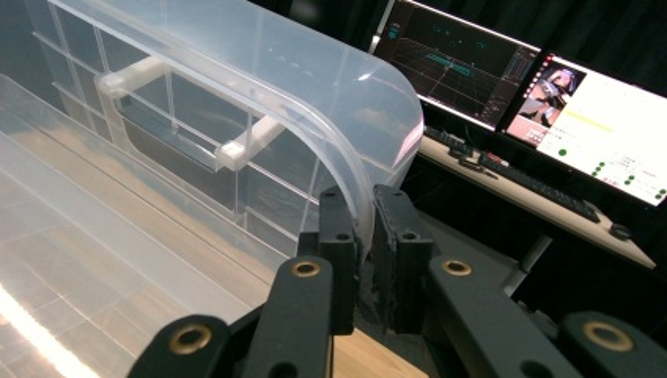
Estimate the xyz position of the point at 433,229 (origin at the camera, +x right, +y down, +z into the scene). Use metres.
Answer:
(0.467, 0.186, 1.587)

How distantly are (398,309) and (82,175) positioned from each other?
30.1 cm

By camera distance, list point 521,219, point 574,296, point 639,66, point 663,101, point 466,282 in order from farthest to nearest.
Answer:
point 574,296 → point 639,66 → point 663,101 → point 521,219 → point 466,282

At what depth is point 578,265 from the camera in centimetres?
175.5

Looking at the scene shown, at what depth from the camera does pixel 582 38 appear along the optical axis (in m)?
1.440

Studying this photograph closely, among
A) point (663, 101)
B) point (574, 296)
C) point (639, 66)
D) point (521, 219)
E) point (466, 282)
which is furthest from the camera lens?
point (574, 296)

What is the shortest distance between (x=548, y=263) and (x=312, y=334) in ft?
6.974

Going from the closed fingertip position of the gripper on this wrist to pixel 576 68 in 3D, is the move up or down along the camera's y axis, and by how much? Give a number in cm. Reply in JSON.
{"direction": "up", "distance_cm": 45.9}

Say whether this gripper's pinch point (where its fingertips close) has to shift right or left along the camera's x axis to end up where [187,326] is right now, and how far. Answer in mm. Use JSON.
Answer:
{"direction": "left", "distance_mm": 33}

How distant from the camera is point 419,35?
147.3 centimetres

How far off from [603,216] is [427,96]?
2.731 ft

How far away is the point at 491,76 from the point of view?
1.394m

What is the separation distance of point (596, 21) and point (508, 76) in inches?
18.08

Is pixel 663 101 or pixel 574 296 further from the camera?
pixel 574 296

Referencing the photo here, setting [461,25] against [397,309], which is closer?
[397,309]

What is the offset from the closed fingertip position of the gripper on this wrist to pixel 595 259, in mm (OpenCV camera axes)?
(702, 183, 806)

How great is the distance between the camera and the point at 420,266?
77 mm

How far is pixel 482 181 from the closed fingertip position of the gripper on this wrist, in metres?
1.013

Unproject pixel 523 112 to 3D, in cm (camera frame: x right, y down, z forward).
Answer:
(76.8, -30.8, 137.3)

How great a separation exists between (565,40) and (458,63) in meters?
0.486

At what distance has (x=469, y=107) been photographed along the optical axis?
4.758 feet

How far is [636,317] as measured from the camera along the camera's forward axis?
5.629 feet

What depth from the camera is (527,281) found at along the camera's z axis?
6.142ft

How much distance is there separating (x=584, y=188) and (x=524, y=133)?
1.119ft

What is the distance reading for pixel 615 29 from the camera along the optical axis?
139.6 cm

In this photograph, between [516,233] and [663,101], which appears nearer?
[663,101]

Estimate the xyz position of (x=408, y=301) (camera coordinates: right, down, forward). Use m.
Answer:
(0.017, 0.026, 0.077)
